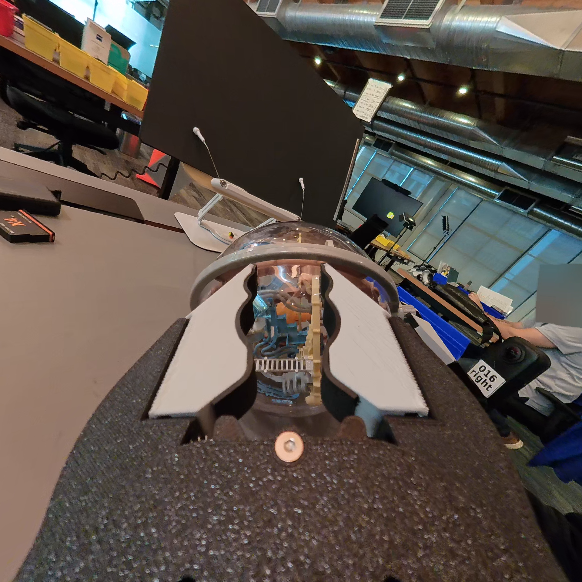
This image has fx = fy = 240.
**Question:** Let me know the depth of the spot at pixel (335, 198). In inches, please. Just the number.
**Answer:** 25.2

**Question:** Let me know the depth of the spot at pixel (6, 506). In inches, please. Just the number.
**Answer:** 5.3

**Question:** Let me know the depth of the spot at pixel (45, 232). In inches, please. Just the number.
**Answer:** 11.9

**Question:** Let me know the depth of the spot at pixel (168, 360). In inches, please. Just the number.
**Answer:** 3.0

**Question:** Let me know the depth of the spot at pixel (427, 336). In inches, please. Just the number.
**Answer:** 9.7

